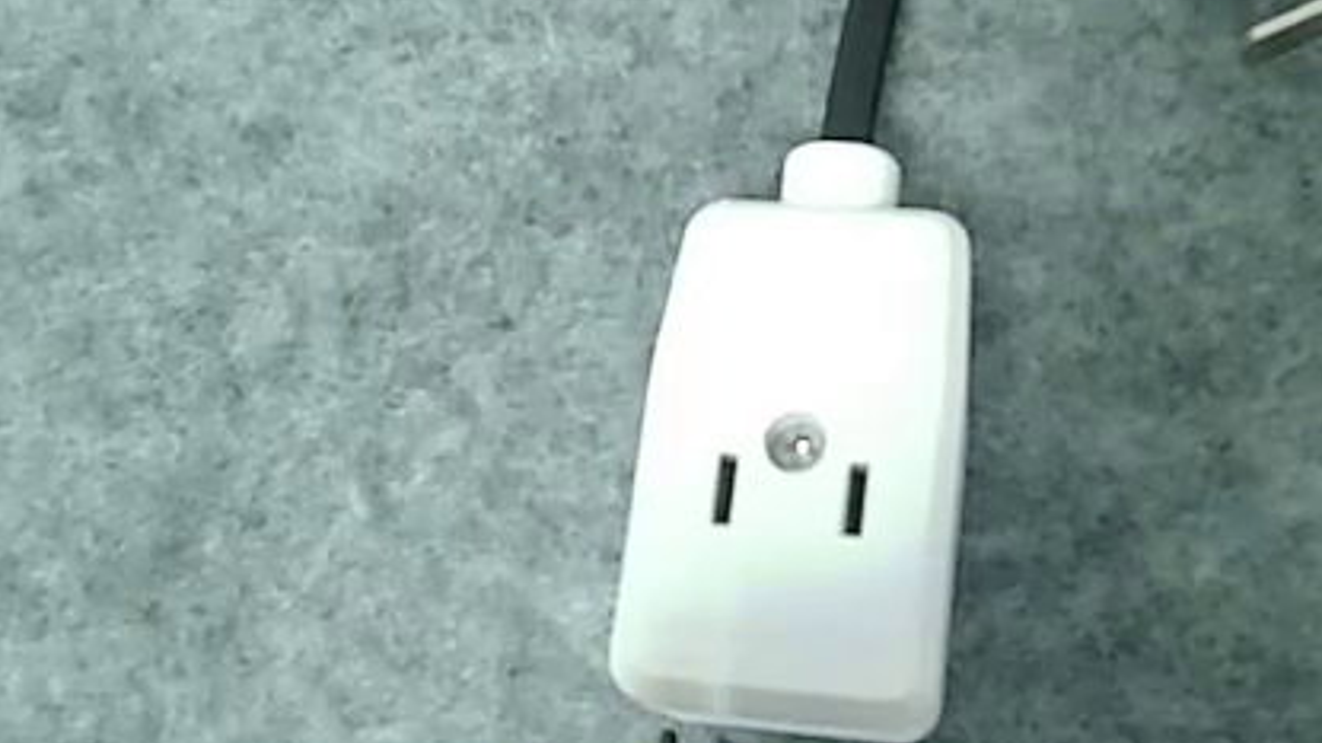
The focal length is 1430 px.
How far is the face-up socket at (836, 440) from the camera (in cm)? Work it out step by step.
Physical size ≈ 3.0 cm
Edges: (644, 419), (964, 454)
Apparent size = √((964 − 644)² + (454 − 419)²) = 322 px
Distance from the camera = focal length × physical size / apparent size = 1430 × 3.0 / 322 = 13.3 cm
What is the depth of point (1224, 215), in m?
0.148
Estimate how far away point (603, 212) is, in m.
0.157
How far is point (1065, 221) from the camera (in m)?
0.150
